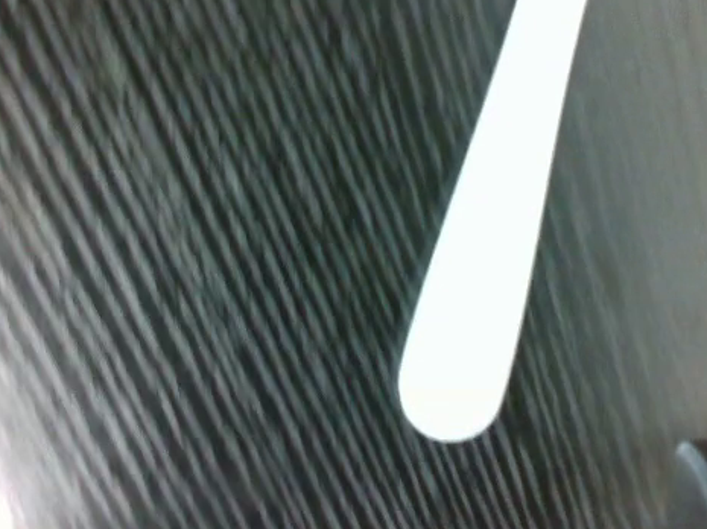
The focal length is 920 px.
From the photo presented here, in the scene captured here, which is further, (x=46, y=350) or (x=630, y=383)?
(x=630, y=383)

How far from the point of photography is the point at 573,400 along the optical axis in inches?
8.29

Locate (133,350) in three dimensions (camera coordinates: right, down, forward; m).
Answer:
(-0.046, 0.018, 0.192)

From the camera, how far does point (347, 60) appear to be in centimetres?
18.4

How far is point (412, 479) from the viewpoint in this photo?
20.9cm

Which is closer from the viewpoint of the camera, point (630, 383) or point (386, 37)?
point (386, 37)

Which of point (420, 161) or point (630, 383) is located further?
point (630, 383)

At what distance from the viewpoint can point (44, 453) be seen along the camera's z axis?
19.5 cm

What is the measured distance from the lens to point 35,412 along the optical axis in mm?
193

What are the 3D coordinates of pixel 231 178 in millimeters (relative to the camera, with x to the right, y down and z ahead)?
(-24, -17, 186)

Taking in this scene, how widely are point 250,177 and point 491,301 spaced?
0.190ft

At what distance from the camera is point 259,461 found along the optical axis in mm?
203

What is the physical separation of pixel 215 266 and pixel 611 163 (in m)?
0.087

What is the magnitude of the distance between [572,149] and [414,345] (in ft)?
0.177

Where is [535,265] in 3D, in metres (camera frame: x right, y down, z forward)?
(0.040, 0.000, 0.201)

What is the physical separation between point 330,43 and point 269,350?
6.5 cm

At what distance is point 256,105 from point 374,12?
0.097 feet

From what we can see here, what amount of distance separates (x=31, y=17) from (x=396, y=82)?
7.0 cm

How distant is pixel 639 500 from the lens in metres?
0.220

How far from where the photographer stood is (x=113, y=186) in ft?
0.602

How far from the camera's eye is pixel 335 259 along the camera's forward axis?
0.636ft
